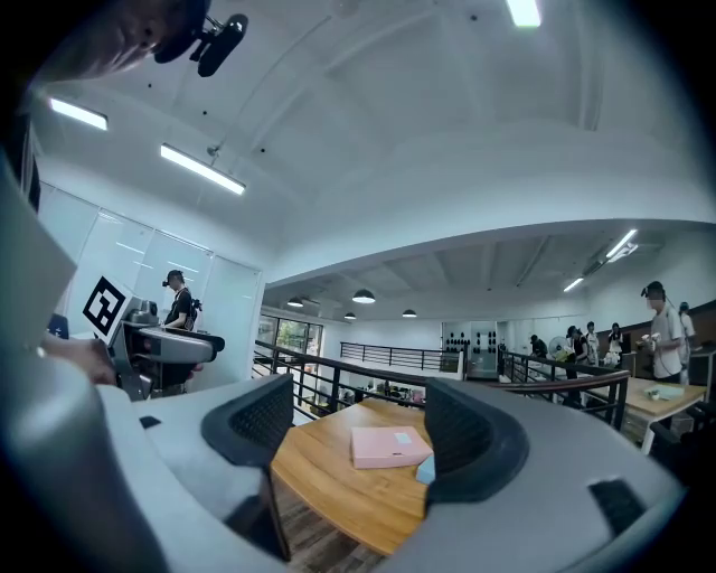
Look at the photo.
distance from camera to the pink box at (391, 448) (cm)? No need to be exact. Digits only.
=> 54
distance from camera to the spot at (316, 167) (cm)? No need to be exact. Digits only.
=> 221
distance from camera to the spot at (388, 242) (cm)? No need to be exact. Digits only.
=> 164
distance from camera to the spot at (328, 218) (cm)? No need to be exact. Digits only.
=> 246
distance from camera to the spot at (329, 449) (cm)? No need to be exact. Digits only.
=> 58
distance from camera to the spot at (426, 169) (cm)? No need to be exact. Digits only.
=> 160
